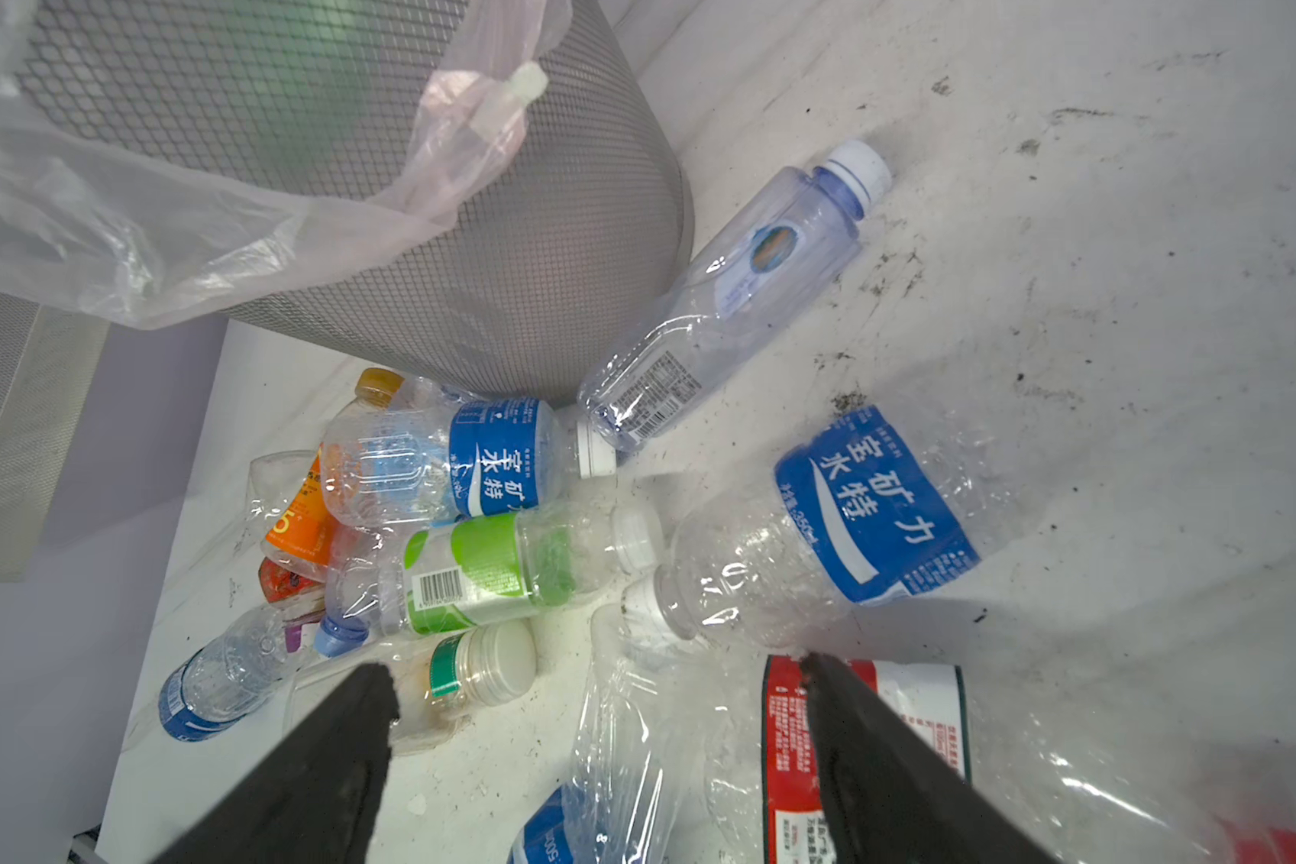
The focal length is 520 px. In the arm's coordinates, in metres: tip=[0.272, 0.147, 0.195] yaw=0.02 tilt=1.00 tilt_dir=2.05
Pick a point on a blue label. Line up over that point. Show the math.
Blue label: at (877, 525)
Spot straight below the gripper: (814, 638)
Offset right in the image ≈ 0.041 m
Offset up in the image ≈ 0.037 m
Image right, in the arm's axes = (cos(yaw), sin(yaw)) = (cos(0.02), sin(0.02)) = (1.000, 0.020)
Image up, in the arm's axes = (-sin(yaw), cos(yaw)) = (-0.020, 1.000)
Move = offset right × image right + offset up × image up = 0.041 × (1.000, 0.020) + 0.037 × (-0.020, 1.000) = (0.040, 0.038) m
New position = tip + move = (0.272, 0.147) + (0.040, 0.038) = (0.312, 0.185) m
Length of the move = √(0.040² + 0.038²) = 0.055 m
Lined up before the move (within 0.02 m)? 0.055 ≥ 0.02, so no
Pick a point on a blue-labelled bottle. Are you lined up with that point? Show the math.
Blue-labelled bottle: at (786, 244)
Spot straight below the gripper: (814, 638)
Offset right in the image ≈ 0.024 m (as if seen from straight overhead; perspective puts the point's pixel left of the landing spot)
Offset up in the image ≈ 0.163 m
Image right, in the arm's axes = (cos(yaw), sin(yaw)) = (cos(0.02), sin(0.02)) = (1.000, 0.020)
Image up, in the arm's axes = (-sin(yaw), cos(yaw)) = (-0.020, 1.000)
Move = offset right × image right + offset up × image up = 0.024 × (1.000, 0.020) + 0.163 × (-0.020, 1.000) = (0.021, 0.163) m
New position = tip + move = (0.272, 0.147) + (0.021, 0.163) = (0.293, 0.310) m
Length of the move = √(0.021² + 0.163²) = 0.164 m
Lined up (within 0.02 m)? 0.164 ≥ 0.02, so no
